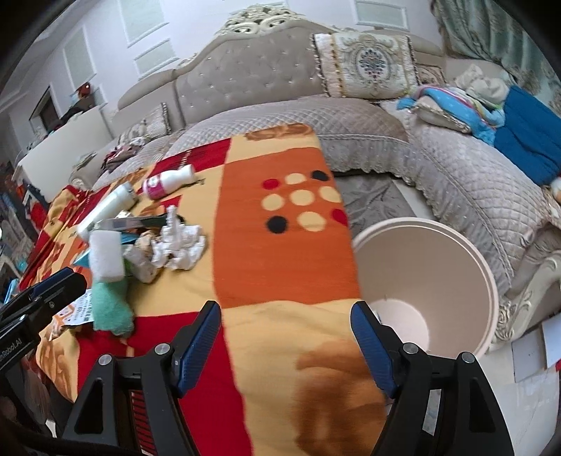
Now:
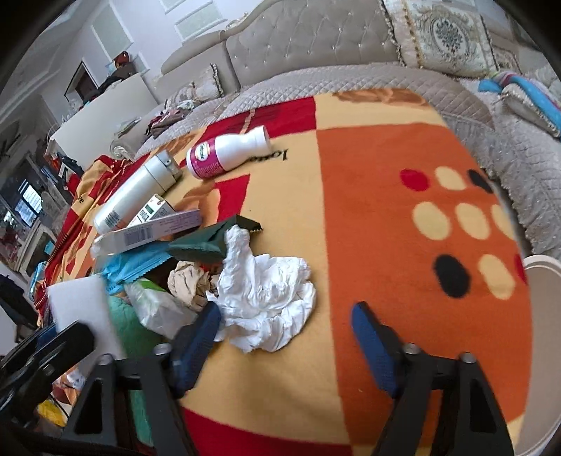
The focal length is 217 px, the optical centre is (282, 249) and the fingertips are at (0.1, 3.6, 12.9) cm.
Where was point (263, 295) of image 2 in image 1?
[179, 239]
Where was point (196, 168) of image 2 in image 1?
[150, 192]
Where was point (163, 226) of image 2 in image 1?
[132, 222]
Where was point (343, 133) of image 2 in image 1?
[239, 163]
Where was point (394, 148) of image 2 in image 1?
[267, 168]
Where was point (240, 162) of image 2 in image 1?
[176, 188]
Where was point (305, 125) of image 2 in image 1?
[219, 161]
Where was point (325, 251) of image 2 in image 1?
[213, 224]
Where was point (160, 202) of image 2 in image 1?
[127, 213]
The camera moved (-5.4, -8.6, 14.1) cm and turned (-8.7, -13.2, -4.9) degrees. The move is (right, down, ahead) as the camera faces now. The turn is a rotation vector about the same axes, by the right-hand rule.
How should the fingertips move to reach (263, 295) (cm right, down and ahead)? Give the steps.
Same point in image 1: (179, 239)
Lens distortion: small
Corrected for the turn = (179, 239) rotated by (8.7, 13.2, 4.9) degrees = (236, 201)
Parallax in y = 201 - 295 = -94 px
Pixels from centre = 201 - 249 = -48 px
Depth = (focal length * move down - pixels from centre * move ahead) / parallax = (217 * (-8.6) - (-48) * 14.1) / (-94) = (-1866.2 - (-676.8)) / (-94) = -1189.4 / (-94) = 12.7 cm
Right of the camera = (x - centre x) * depth / focal length = (263 - 282) * 12.7 / 217 = -1.1 cm
Down from the camera = (y - centre y) * depth / focal length = (295 - 249) * 12.7 / 217 = 2.7 cm
From the fingertips = (right, down, depth) - fingertips = (-1.1, 2.7, 12.7) - (0.1, 3.6, 12.9) = (-1.2, -0.9, -0.2) cm
Between the fingers? yes
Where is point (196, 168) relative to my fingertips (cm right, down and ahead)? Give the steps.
Same point in image 1: (150, 192)
Lens distortion: too large to triangulate
Depth ~ 24.9 cm
Right of the camera ~ -11.0 cm
Down from the camera ~ -10.3 cm
From the fingertips = (right, down, depth) - fingertips = (-11.0, -10.3, 24.9) - (0.1, 3.6, 12.9) = (-11.1, -13.9, 12.0) cm
Between the fingers? no
